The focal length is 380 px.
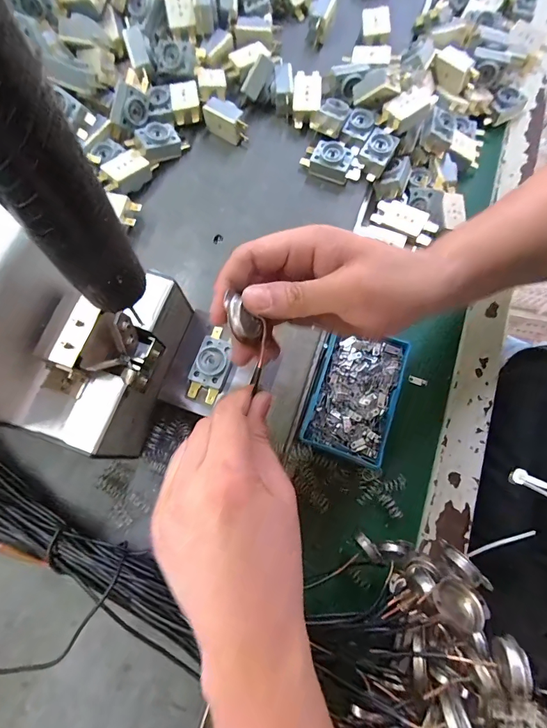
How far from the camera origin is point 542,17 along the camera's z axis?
0.474 metres

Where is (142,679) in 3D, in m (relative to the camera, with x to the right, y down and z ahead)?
(-0.092, 0.222, 0.269)

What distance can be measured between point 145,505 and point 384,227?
0.318 m

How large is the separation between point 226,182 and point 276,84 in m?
0.106

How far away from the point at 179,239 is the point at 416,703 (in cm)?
38.6

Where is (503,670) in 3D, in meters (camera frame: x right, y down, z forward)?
(0.120, 0.160, 0.201)

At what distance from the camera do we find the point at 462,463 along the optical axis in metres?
0.334

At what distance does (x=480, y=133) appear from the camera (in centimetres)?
40.8

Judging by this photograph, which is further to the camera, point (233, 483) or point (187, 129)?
point (187, 129)

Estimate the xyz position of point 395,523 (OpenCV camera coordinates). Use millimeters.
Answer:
(104, 137, 326)

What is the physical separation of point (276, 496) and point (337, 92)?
385 millimetres

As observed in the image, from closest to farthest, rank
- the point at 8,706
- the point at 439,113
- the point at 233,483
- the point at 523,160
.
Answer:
the point at 233,483, the point at 8,706, the point at 439,113, the point at 523,160

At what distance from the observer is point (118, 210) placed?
342 millimetres

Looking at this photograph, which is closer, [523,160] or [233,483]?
[233,483]

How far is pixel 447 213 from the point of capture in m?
0.365

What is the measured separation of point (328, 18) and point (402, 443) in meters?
0.444

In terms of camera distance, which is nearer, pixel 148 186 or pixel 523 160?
pixel 148 186

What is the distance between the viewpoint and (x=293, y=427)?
318mm

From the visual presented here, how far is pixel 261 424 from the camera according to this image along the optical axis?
22.1cm

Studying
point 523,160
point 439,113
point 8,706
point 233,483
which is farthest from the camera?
point 523,160

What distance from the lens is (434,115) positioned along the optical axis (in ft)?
1.224

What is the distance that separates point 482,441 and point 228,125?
380 millimetres

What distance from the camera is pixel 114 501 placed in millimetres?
293
